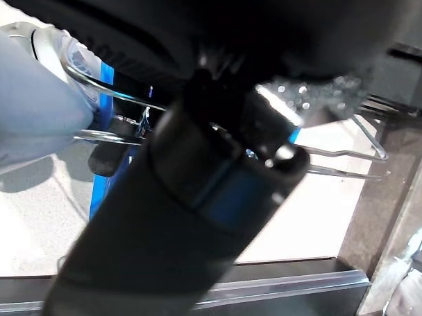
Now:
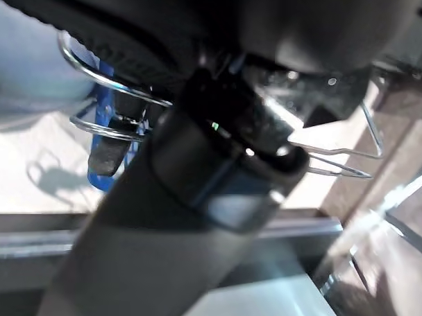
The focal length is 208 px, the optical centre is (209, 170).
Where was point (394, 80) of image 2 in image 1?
[390, 120]
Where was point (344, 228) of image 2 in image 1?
[371, 281]
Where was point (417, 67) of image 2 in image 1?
[411, 106]
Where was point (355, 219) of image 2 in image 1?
[381, 269]
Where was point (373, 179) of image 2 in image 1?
[393, 222]
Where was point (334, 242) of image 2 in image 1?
[363, 300]
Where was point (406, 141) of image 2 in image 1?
[417, 178]
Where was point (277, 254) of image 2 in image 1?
out of view
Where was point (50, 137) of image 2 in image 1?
[48, 193]
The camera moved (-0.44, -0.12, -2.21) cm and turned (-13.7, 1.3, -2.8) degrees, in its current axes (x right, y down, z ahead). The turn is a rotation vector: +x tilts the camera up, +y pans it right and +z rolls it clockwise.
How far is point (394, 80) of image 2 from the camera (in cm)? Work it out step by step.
Same point in image 1: (390, 120)
Lens distortion: small
Without the rotation = (390, 120) rotated by (13.7, -1.3, 2.8) degrees = (400, 75)
Disparity in x = 400 − 394 = 6 px, too small to triangulate
Estimated depth ≈ 63.7 cm
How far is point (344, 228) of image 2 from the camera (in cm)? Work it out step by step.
Same point in image 1: (371, 281)
Lens distortion: small
Without the rotation = (371, 281) rotated by (13.7, -1.3, 2.8) degrees = (345, 229)
Disparity in x = 345 − 344 = 1 px, too small to triangulate
Estimated depth ≈ 78.3 cm
